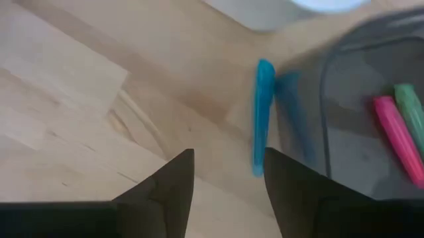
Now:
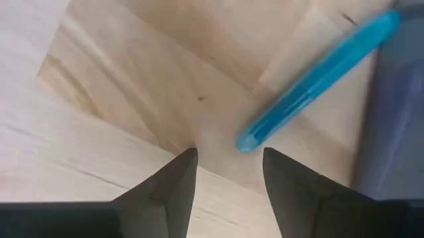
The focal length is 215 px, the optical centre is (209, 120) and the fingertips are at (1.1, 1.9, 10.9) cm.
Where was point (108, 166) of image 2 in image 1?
[134, 170]
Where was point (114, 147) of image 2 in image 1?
[139, 159]
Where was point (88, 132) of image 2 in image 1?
[126, 149]
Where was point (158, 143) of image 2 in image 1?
[164, 157]
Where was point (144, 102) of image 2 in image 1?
[158, 133]
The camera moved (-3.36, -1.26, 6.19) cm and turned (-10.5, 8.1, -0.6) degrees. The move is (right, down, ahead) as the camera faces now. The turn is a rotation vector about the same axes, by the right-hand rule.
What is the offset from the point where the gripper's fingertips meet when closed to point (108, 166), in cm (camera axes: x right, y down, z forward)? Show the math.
Same point in image 1: (134, 170)
Lens distortion: small
Without the rotation = (134, 170) rotated by (10.5, -8.1, 0.6) degrees = (100, 130)
Parallax in y = 130 - 166 = -36 px
Pixels from centre = 130 - 120 = 10 px
Depth = (focal length * move down - pixels from centre * move ahead) / parallax = (215 * (-1.26) - 10 * 6.19) / (-36) = (-270.9 - 61.9) / (-36) = -332.8 / (-36) = 9.2 cm
Right of the camera = (x - centre x) * depth / focal length = (108 - 209) * 9.2 / 215 = -4.3 cm
Down from the camera = (y - centre y) * depth / focal length = (166 - 120) * 9.2 / 215 = 2.0 cm
Offset = (right, down, depth) - fingertips = (-4.3, 2.0, 9.2) - (1.1, 1.9, 10.9) = (-5.4, 0.1, -1.7) cm
Between the fingers? no
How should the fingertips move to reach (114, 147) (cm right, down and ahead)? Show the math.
Same point in image 1: (139, 159)
Lens distortion: small
Without the rotation = (139, 159) rotated by (10.5, -8.1, 0.6) degrees = (105, 119)
Parallax in y = 119 - 147 = -28 px
Pixels from centre = 119 - 120 = -1 px
Depth = (focal length * move down - pixels from centre * move ahead) / parallax = (215 * (-1.26) - (-1) * 6.19) / (-28) = (-270.9 - (-6.19)) / (-28) = -264.71 / (-28) = 9.5 cm
Right of the camera = (x - centre x) * depth / focal length = (114 - 209) * 9.5 / 215 = -4.2 cm
Down from the camera = (y - centre y) * depth / focal length = (147 - 120) * 9.5 / 215 = 1.2 cm
Offset = (right, down, depth) - fingertips = (-4.2, 1.2, 9.5) - (1.1, 1.9, 10.9) = (-5.3, -0.7, -1.4) cm
Between the fingers? no
